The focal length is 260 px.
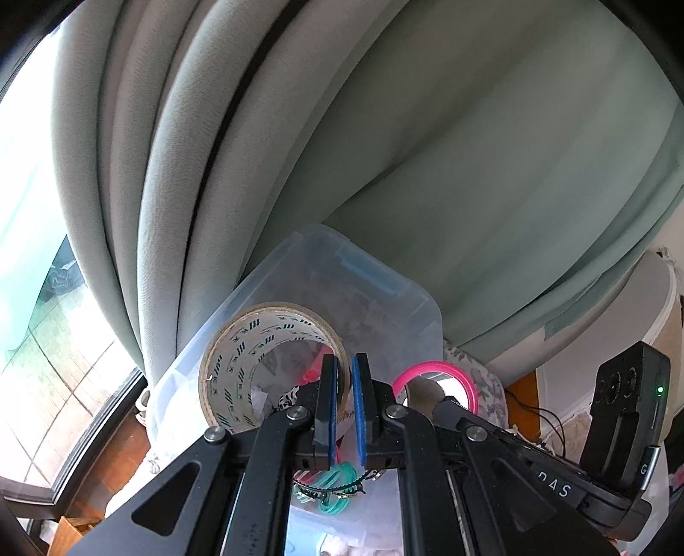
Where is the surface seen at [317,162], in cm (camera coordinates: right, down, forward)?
(-3.0, -17.6, 32.1)

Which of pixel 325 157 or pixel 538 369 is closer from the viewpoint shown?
pixel 325 157

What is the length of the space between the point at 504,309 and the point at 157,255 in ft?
1.752

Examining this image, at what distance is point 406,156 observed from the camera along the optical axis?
0.328 meters

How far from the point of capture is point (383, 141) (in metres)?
0.308

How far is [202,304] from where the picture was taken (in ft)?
0.632

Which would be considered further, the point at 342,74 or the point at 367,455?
the point at 342,74

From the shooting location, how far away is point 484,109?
239mm

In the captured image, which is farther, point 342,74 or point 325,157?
point 325,157

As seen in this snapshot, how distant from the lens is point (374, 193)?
0.386m

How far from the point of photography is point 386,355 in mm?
357

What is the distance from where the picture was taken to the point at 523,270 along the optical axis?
375mm

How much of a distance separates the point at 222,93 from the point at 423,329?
31.5cm

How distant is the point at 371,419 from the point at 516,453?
0.165 ft

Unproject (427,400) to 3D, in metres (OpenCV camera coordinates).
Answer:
(0.066, 0.081, 0.179)

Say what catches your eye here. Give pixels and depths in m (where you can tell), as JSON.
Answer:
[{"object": "clear plastic bin", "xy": [384, 295]}, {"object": "bright window", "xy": [30, 256]}, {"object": "brown tape roll", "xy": [239, 363], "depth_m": 0.157}, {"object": "mirror", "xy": [436, 378]}]

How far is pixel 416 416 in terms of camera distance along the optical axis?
8.1cm

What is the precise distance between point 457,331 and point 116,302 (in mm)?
602
